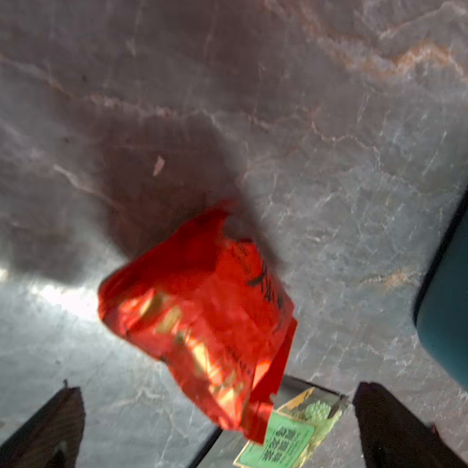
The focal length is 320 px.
The arm brings its fingertips to the red tea bag at pixel (x=202, y=313) by translating the gripper 0 in left, 1 in up and 0 in forward.
